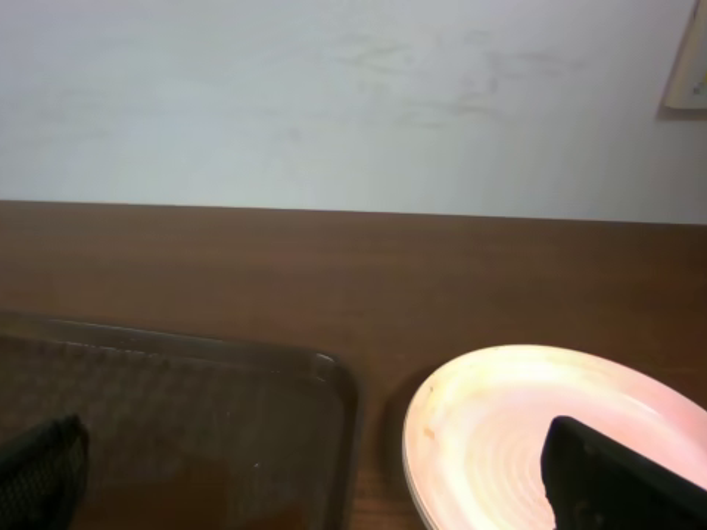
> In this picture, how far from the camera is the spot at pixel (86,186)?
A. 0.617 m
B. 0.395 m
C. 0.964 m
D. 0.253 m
A
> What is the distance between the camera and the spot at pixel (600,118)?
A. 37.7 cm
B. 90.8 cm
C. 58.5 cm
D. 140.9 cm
C
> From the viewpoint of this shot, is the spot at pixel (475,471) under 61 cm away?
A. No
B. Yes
B
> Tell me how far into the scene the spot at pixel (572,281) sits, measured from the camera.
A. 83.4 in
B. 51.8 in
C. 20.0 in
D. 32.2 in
C
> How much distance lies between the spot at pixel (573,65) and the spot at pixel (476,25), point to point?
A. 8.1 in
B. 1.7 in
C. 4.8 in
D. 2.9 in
C
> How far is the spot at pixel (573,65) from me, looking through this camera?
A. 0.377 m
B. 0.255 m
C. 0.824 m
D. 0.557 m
D
